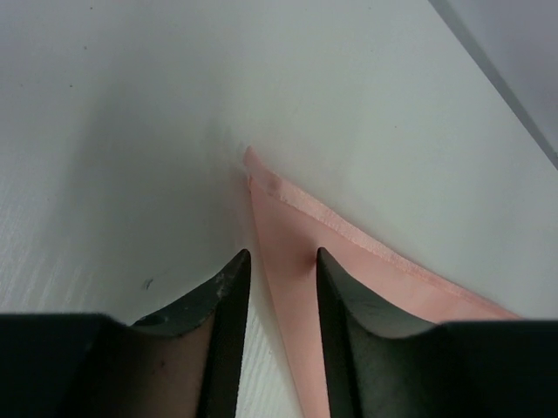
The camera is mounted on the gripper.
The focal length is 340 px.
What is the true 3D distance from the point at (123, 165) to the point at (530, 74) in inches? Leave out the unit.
12.7
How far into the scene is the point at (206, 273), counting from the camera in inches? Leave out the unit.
5.9
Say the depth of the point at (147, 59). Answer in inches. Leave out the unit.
5.0
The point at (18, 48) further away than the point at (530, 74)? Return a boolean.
False
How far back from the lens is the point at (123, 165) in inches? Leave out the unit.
5.0
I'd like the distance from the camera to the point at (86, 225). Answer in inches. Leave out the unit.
4.8
